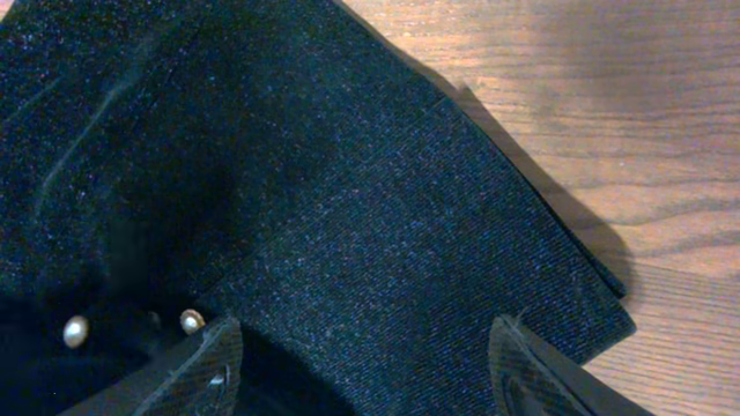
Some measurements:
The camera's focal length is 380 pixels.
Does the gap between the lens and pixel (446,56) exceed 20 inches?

No

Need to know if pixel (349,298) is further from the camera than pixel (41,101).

No

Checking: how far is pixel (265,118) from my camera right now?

About 11.5 inches

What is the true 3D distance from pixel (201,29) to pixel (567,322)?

About 13.6 inches

